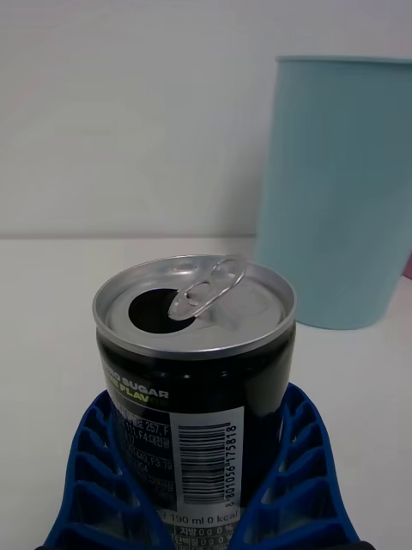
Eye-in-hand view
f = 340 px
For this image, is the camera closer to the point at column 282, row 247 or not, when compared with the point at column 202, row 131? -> Yes.
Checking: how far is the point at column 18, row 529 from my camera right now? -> 17 centimeters.
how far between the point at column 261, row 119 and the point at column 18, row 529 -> 44 centimeters.
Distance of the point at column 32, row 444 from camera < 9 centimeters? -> No.
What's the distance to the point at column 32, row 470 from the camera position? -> 20 centimeters.
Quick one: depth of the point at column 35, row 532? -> 17 centimeters.
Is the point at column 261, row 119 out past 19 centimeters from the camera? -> Yes.
